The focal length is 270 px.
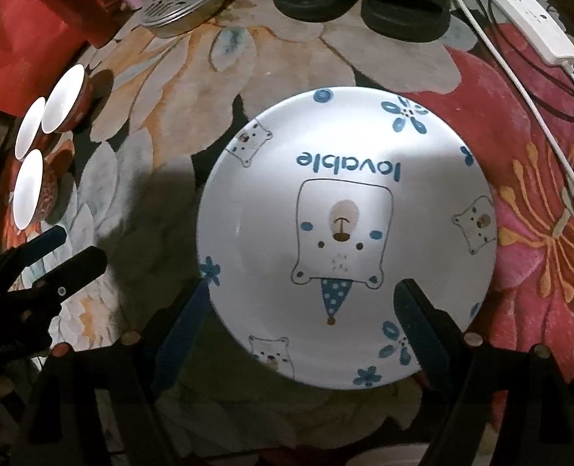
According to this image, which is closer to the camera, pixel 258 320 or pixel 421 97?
pixel 258 320

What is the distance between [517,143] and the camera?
17.7 cm

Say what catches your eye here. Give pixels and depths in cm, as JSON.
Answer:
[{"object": "floral rug", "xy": [134, 65], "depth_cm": 28.1}, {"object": "bear-print plate", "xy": [346, 219], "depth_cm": 17.7}]

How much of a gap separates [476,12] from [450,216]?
29.3cm

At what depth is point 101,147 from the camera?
27.4 centimetres

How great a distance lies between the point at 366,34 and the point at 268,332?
0.29 metres

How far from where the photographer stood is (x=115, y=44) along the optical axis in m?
0.30

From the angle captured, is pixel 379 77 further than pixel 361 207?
Yes

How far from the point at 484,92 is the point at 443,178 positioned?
13.8cm

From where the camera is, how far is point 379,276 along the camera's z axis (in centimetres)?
17.1

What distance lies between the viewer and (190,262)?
0.23m

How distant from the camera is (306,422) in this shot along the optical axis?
0.623ft

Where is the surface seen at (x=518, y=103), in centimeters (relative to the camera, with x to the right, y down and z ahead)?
(23.5, -12.7, 17.7)

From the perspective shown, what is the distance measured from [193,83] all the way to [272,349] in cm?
26.8

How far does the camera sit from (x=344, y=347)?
170mm

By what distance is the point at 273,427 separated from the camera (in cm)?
19.7

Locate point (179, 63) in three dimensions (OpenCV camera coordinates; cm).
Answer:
(-13.1, -19.9, 26.0)

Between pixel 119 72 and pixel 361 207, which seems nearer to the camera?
pixel 361 207
